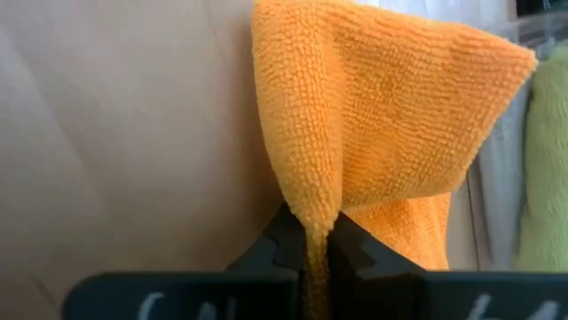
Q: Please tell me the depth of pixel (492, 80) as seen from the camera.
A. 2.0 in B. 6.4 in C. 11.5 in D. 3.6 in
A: D.
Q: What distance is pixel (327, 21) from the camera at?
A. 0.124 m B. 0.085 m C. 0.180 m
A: B.
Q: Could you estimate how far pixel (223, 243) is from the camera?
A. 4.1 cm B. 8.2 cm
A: B.
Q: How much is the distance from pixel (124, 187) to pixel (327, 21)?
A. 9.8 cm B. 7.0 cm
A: B.
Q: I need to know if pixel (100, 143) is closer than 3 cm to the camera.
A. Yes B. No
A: B.
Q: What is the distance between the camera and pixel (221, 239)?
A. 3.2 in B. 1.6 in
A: A.
